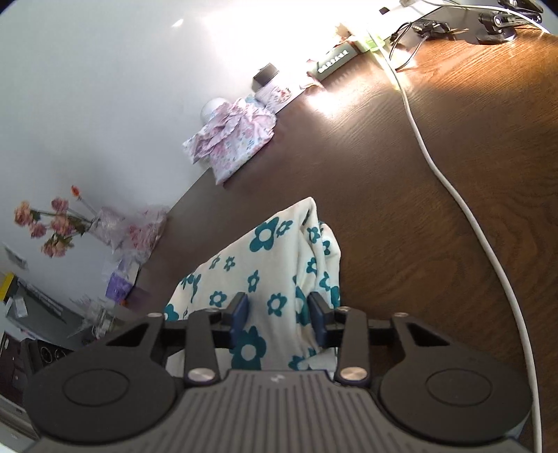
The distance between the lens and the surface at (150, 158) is 74 centimetres.
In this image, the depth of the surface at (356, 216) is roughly 21 centimetres.
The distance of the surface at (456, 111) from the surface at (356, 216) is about 14 centimetres.
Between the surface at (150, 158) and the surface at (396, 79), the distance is 74 centimetres.
